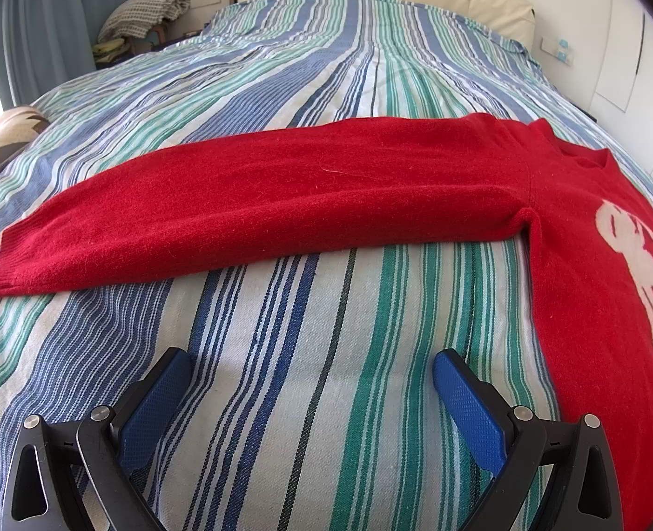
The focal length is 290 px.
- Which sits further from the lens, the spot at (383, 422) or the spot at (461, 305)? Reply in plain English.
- The farther one is the spot at (461, 305).
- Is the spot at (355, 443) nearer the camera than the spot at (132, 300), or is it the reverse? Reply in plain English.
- Looks like the spot at (355, 443).
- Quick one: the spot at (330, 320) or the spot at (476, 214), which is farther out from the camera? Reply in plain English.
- The more distant is the spot at (476, 214).
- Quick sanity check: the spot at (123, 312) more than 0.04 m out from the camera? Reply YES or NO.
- YES
